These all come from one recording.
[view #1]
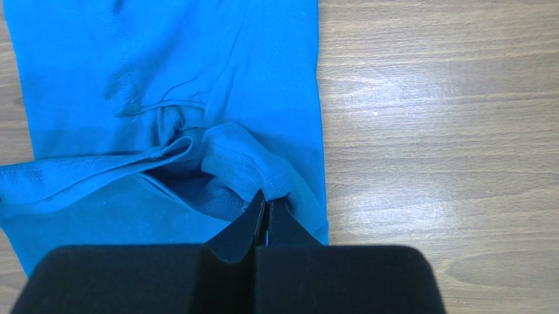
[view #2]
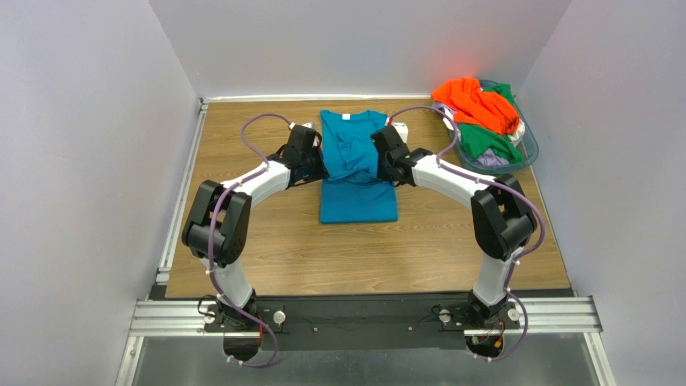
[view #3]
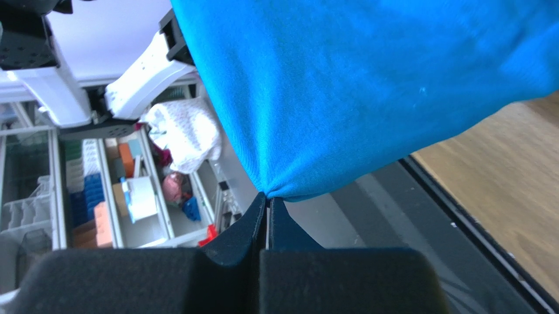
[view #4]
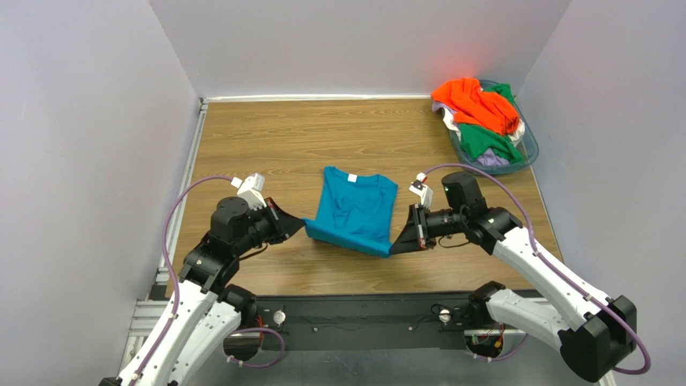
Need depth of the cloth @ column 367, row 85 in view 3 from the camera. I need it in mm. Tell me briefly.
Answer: About 151 millimeters.
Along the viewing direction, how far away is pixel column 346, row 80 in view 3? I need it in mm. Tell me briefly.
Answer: Approximately 151 millimeters.
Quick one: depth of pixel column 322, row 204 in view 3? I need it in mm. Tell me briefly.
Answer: About 445 millimeters.
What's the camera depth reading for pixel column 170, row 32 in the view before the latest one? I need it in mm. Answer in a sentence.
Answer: It's about 432 millimeters away.
